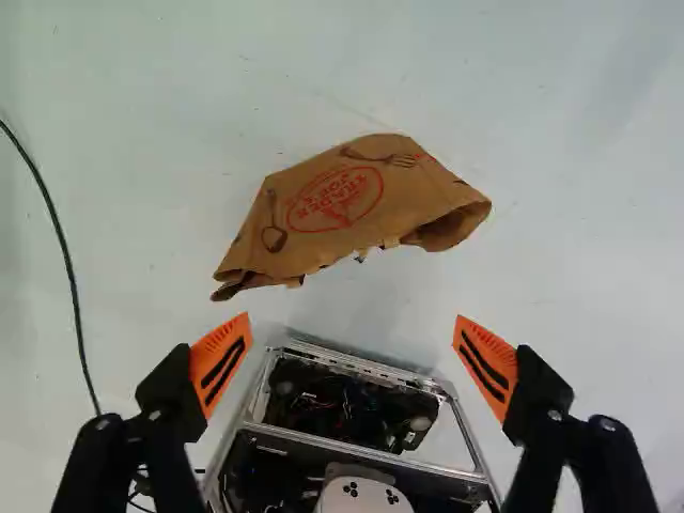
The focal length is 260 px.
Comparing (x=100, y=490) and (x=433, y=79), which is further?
(x=433, y=79)

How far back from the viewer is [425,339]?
76.8cm

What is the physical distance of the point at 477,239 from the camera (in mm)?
648

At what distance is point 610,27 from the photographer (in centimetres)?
47.5

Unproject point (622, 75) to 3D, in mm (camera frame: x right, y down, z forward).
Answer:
(564, -401, 506)

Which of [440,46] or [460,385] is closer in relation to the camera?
[440,46]

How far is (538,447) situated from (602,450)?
25mm

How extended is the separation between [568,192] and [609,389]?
2.418 ft

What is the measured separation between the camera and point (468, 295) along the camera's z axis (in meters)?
0.709

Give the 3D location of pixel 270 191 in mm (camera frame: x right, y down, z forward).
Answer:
(-164, -150, 513)

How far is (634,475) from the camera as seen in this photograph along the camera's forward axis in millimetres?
82

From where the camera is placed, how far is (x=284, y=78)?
1.709 feet

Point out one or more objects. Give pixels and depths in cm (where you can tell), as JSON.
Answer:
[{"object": "black cable", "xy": [70, 271]}, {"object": "crumpled brown paper bag", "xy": [343, 202], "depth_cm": 43.2}]

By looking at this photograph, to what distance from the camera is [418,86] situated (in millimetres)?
523

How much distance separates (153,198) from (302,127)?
1.329ft

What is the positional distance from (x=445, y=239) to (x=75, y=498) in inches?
14.29

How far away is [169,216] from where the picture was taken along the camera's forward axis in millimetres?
633

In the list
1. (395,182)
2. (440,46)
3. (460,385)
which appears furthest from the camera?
(460,385)
